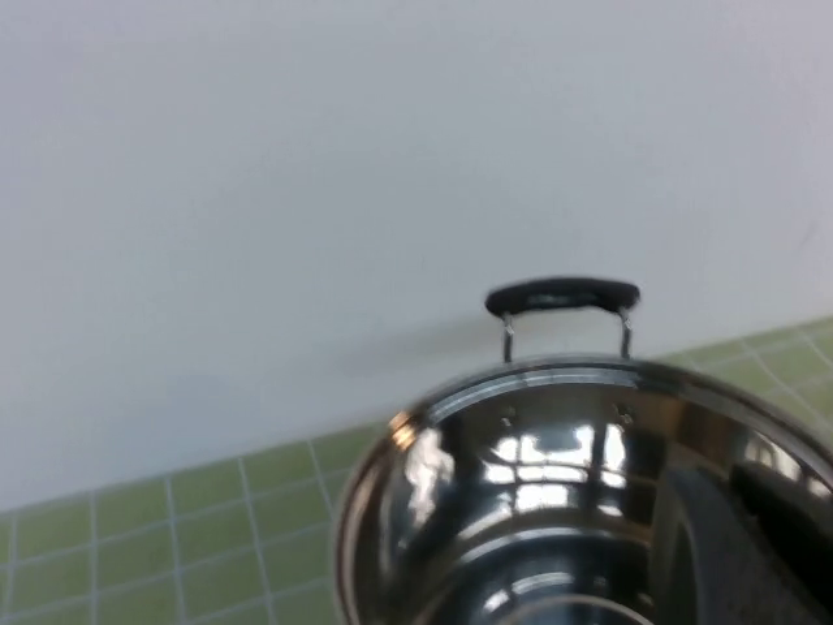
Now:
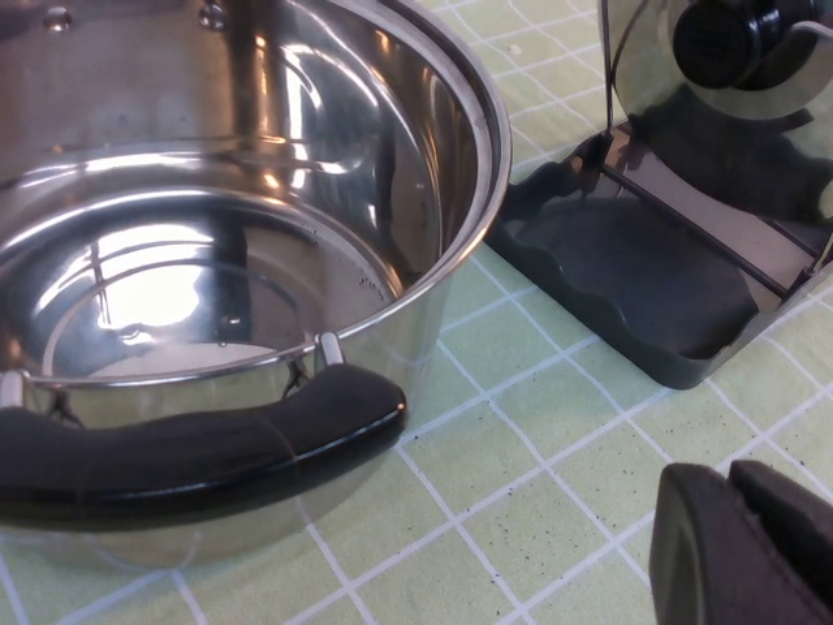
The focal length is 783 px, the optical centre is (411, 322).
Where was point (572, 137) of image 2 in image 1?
out of view
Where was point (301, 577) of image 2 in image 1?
out of view
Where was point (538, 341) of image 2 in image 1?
out of view
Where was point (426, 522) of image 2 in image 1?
out of view
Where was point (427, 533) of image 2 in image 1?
out of view
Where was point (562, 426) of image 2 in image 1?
out of view
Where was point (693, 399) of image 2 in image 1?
out of view
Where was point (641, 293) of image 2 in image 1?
out of view
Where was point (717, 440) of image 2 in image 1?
out of view
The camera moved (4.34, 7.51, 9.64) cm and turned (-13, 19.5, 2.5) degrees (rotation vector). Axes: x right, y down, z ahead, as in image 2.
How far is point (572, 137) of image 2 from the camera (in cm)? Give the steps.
Same point in image 1: out of view, so can't triangulate
Depth by eye ≈ 48.6 cm
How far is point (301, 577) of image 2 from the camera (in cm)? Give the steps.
Same point in image 1: out of view, so can't triangulate
Depth by eye ≈ 28.4 cm
